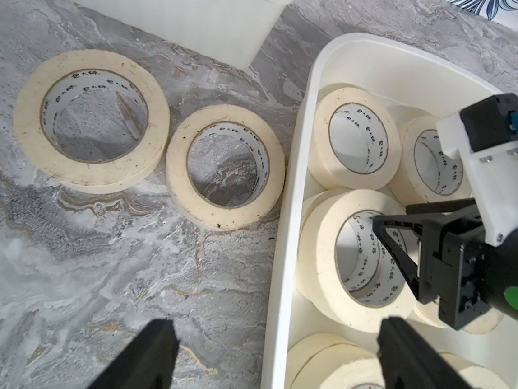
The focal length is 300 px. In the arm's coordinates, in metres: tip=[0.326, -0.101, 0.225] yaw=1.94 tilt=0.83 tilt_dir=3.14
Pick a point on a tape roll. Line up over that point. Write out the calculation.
Tape roll: at (78, 72)
Spot straight below the gripper: (195, 287)
Error right in the image ≈ -0.114 m
Error up in the image ≈ 0.168 m
Image right, in the arm's axes = (cos(yaw), sin(yaw)) = (cos(1.94), sin(1.94)) = (-0.361, 0.933)
Image up, in the arm's axes = (-sin(yaw), cos(yaw)) = (-0.933, -0.361)
Move = error right · image right + error up · image up = -0.114 · (-0.361, 0.933) + 0.168 · (-0.933, -0.361) = (-0.116, -0.167) m
New position = tip + move = (0.326, -0.101) + (-0.116, -0.167) = (0.210, -0.268) m
Distance to move = √((-0.116)² + (-0.167)²) = 0.203 m
Lined up before the move (within 0.02 m)? 0.203 ≥ 0.02, so no
